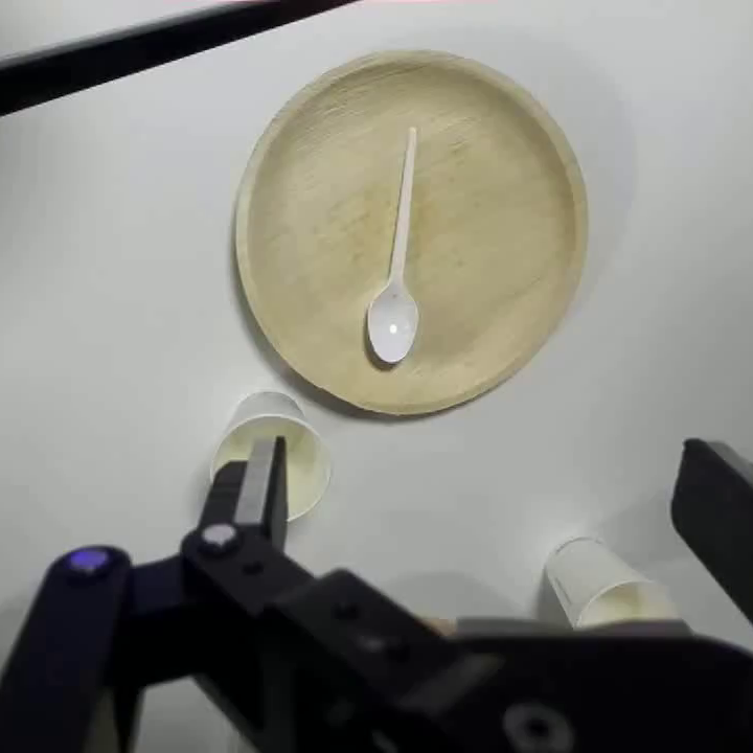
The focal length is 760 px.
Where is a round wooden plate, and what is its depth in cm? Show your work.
Location: (498, 191)
Opposite edges: (329, 391), (490, 69)
Apparent span = √((490 - 329)² + (391 - 69)²) = 360 px
Physical span ≈ 24.3 cm
Distance = focal length × physical span / apparent span = 760 × 24.3 / 360 = 51.3 cm
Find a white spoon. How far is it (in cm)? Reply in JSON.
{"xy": [391, 315], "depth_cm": 55.0}
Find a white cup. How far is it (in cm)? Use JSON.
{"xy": [270, 416], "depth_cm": 52.8}
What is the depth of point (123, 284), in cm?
52.4
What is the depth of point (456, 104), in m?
0.514
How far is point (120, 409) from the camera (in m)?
0.550
